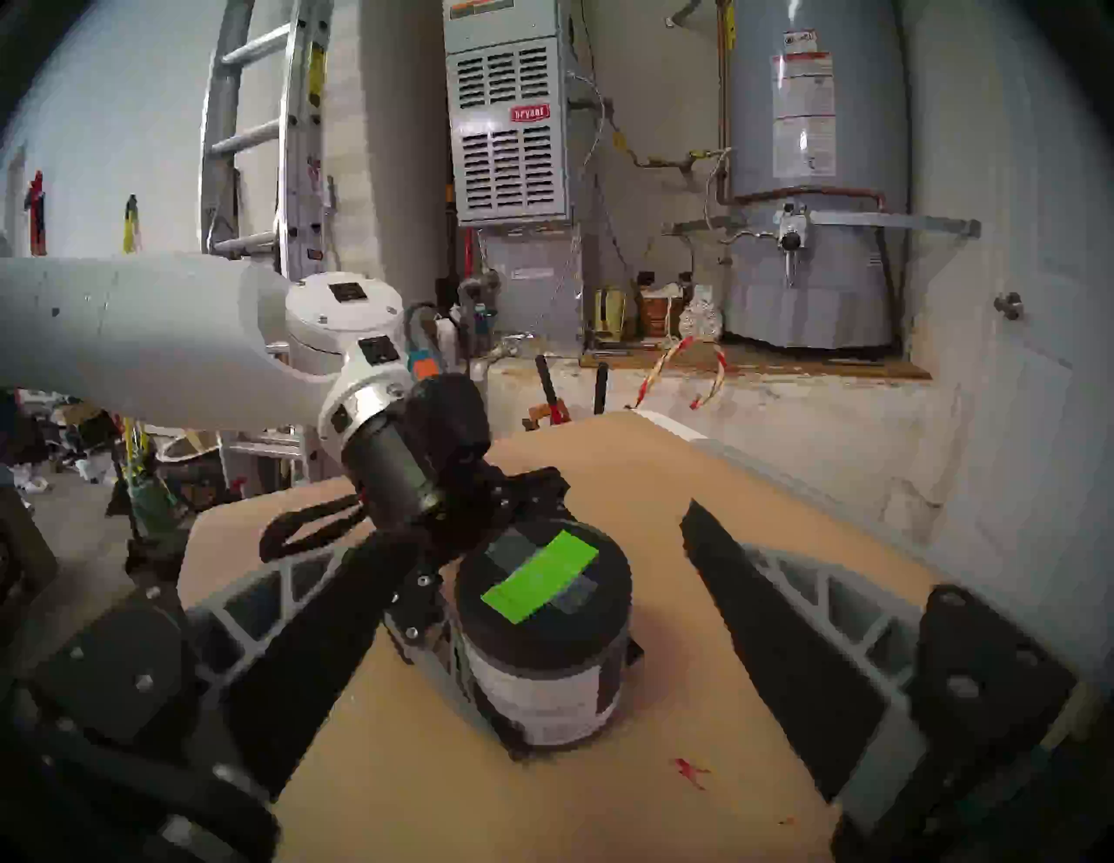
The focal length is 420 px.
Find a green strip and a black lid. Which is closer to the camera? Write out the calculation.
Green strip: at (551, 570), depth ≈ 16.9 cm
Black lid: at (562, 633), depth ≈ 14.5 cm
Compare the depths: 14.5 < 16.9
Closer to the camera: black lid
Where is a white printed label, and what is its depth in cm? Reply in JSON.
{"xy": [802, 139], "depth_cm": 111.6}
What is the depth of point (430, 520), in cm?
20.7
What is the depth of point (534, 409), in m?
1.352
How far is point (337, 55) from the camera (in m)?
1.117
